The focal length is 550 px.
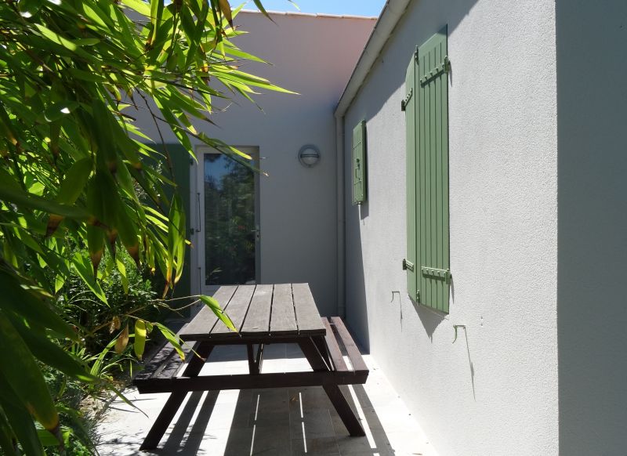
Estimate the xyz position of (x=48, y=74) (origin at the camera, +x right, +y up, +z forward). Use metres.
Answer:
(-0.54, 0.31, 1.11)

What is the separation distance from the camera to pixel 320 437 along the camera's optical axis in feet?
10.7

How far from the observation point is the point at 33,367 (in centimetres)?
69

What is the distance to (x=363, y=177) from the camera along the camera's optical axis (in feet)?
17.0

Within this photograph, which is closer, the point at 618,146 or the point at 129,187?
the point at 129,187

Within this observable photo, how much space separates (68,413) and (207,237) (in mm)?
5836

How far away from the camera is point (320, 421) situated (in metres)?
3.53

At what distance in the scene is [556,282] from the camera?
169 centimetres

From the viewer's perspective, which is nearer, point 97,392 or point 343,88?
point 97,392

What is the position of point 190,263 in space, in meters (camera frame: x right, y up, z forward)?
(-1.55, -0.45, 6.94)

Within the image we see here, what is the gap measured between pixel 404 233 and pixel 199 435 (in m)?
1.84

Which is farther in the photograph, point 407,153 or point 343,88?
point 343,88

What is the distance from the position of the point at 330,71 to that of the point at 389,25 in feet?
10.6

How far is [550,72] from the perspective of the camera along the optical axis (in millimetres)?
1702

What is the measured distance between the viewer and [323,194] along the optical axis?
7.04 meters

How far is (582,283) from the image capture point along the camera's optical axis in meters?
1.67

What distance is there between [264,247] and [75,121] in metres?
5.78

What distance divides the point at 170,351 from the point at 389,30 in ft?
9.01

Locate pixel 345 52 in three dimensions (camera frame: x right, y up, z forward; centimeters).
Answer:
(41, 226, 709)

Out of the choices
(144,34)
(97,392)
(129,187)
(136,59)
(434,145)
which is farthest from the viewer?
(97,392)

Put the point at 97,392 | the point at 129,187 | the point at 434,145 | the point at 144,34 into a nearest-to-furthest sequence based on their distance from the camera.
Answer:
the point at 129,187, the point at 144,34, the point at 434,145, the point at 97,392

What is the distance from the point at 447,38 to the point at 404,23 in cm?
107

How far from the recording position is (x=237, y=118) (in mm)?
6984
